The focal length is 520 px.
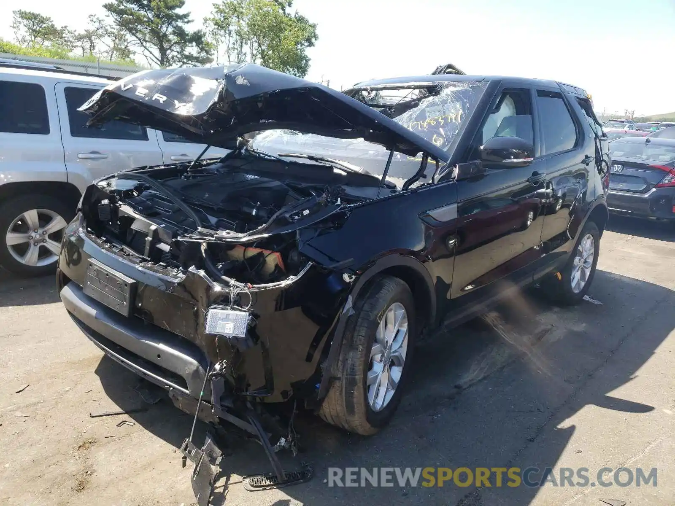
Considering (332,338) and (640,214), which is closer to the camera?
(332,338)

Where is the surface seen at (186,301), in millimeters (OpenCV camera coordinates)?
(-688, 220, 2373)

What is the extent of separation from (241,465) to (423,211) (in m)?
1.70

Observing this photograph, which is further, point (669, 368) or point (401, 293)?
point (669, 368)

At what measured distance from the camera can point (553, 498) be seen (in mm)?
2635

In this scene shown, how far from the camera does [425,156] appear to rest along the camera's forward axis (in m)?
3.32

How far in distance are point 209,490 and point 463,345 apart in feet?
8.44

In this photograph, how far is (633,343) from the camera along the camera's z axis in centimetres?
465

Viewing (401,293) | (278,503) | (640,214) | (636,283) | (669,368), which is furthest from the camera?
(640,214)

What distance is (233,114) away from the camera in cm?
327

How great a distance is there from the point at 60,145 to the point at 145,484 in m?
3.74

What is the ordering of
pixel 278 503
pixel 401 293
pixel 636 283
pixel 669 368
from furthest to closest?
pixel 636 283
pixel 669 368
pixel 401 293
pixel 278 503

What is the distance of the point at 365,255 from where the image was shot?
260cm

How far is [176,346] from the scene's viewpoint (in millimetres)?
2420

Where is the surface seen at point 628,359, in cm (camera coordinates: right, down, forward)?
(241, 88, 431)

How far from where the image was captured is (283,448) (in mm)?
2678

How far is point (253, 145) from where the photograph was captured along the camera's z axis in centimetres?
445

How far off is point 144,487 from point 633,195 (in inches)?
375

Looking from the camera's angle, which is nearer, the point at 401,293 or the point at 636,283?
the point at 401,293

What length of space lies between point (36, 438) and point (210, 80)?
211 cm

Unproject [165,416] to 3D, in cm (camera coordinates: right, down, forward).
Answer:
(-98, 94, 298)

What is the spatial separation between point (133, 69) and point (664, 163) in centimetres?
2153

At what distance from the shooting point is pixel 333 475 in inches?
104
